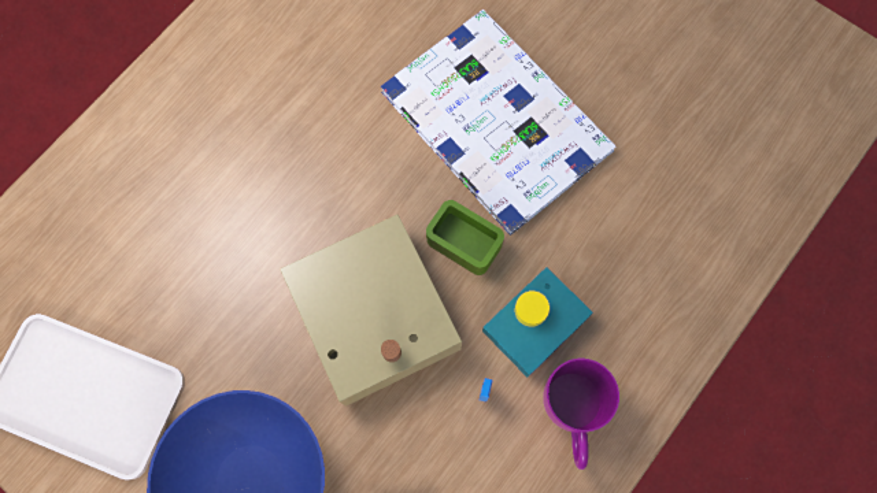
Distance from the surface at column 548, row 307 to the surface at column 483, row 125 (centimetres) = 24.0cm
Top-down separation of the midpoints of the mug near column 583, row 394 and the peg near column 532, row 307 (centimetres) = 10.6cm
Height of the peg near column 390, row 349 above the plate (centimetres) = 2.5cm
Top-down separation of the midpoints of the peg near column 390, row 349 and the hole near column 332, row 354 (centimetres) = 6.3cm
